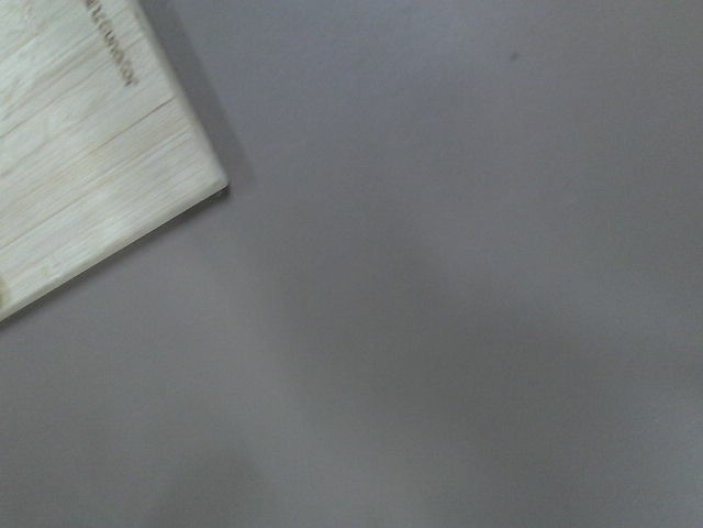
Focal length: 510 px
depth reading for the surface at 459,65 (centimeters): 32
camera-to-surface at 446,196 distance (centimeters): 33
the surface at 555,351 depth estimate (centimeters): 33
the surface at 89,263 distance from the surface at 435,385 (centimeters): 26
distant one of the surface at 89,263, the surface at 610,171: surface at 89,263
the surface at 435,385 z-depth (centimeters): 34
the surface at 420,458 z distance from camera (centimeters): 35
